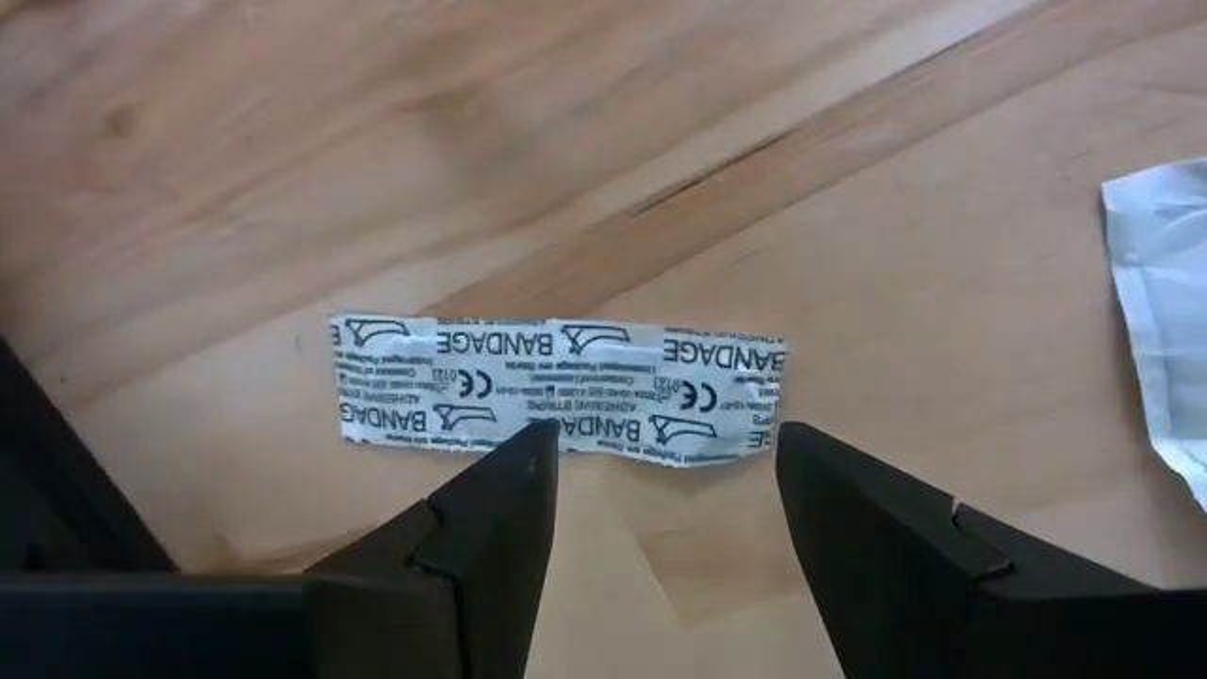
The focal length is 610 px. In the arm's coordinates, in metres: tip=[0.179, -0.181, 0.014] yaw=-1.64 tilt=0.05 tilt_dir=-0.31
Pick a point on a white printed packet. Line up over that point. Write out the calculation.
White printed packet: pixel (661, 395)
Spot straight below the gripper: (658, 423)
Error right in the picture ≈ 0.001 m
Error up in the picture ≈ 0.006 m
Picture right, in the arm's axes = (cos(yaw), sin(yaw)) = (cos(-1.64), sin(-1.64)) = (-0.069, -0.998)
Picture up, in the arm's axes = (-sin(yaw), cos(yaw)) = (0.998, -0.069)
Move = error right × picture right + error up × picture up = 0.001 × (-0.069, -0.998) + 0.006 × (0.998, -0.069) = (0.006, -0.001) m
New position = tip + move = (0.179, -0.181) + (0.006, -0.001) = (0.185, -0.182) m
Length of the move = √(0.006² + (-0.001)²) = 0.006 m
Lined up before the move (within 0.02 m)? 0.006 < 0.02, so yes
